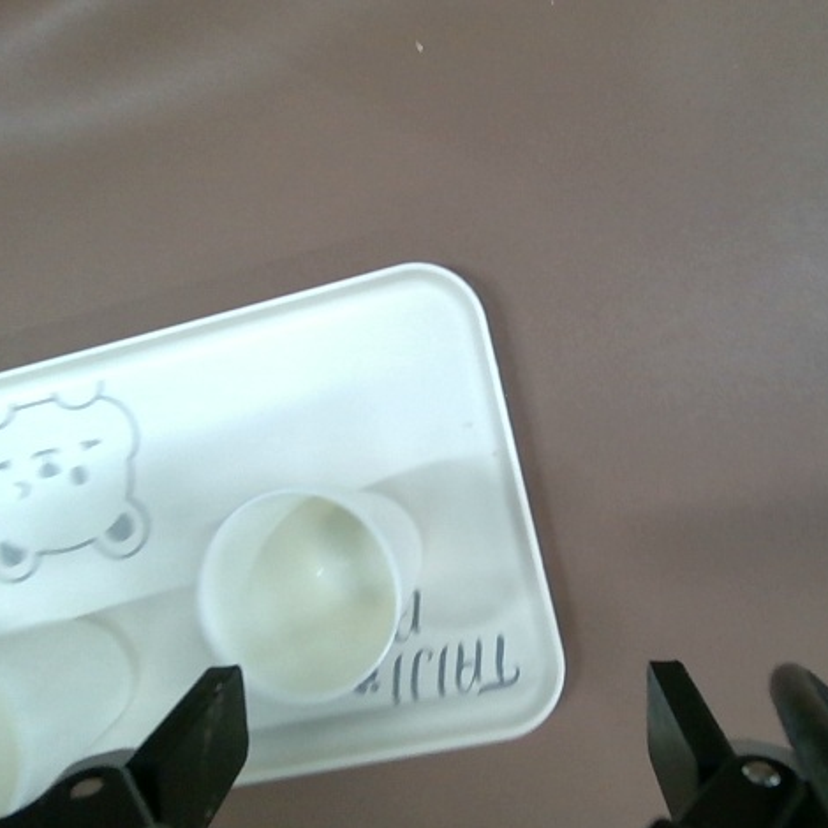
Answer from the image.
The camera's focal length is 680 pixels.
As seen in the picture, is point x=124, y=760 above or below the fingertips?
Below
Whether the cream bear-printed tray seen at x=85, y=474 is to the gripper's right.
No
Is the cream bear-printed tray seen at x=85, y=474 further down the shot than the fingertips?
No
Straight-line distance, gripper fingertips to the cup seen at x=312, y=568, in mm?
About 181 millimeters
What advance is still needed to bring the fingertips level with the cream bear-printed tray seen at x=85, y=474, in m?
About 0.180 meters
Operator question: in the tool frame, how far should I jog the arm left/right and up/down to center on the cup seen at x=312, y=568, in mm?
Left: 73 millimeters; down: 28 millimeters
